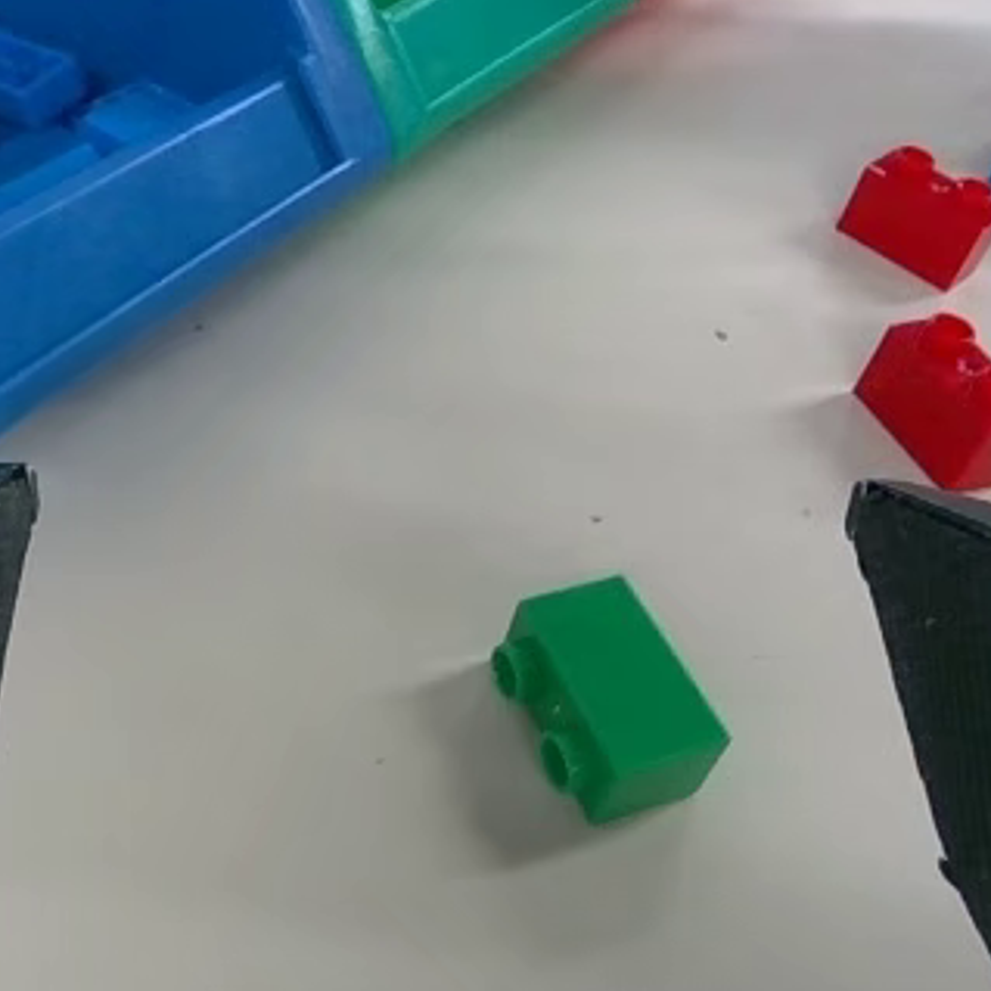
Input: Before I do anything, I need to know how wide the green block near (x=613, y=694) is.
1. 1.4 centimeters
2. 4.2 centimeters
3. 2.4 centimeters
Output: 3.
